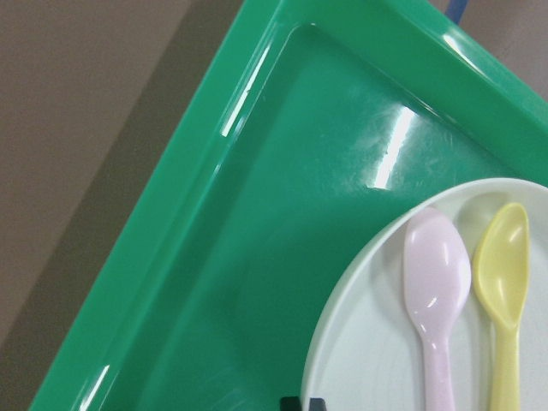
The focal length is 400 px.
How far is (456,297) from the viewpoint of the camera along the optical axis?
6.89 inches

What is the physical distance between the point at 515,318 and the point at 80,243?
0.20 meters

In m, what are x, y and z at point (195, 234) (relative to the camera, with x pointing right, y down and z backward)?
(-0.034, 0.011, -0.174)

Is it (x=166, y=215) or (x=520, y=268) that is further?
(x=520, y=268)

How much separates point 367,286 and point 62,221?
0.13 meters

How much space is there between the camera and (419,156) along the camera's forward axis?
0.697 ft

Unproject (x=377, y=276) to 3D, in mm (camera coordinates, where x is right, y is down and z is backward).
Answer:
(44, 29, -170)

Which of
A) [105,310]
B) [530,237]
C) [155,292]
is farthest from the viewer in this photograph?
[530,237]

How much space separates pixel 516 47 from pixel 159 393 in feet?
0.89

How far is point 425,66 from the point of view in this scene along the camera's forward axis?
7.64 inches

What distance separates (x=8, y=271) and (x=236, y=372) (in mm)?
102

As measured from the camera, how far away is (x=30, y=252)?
0.15 meters

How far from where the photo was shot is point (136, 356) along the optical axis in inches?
6.52

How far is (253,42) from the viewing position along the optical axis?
5.99 inches

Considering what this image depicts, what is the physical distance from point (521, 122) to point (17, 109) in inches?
9.13

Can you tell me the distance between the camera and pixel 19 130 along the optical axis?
0.15 metres

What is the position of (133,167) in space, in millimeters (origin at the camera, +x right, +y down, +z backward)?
(-59, -17, -166)

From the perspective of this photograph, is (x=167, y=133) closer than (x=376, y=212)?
Yes

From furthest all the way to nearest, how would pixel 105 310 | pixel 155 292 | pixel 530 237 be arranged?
pixel 530 237, pixel 155 292, pixel 105 310

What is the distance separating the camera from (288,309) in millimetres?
188

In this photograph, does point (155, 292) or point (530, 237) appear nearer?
point (155, 292)

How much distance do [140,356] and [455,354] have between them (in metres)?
0.14

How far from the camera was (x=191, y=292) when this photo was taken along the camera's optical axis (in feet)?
0.57
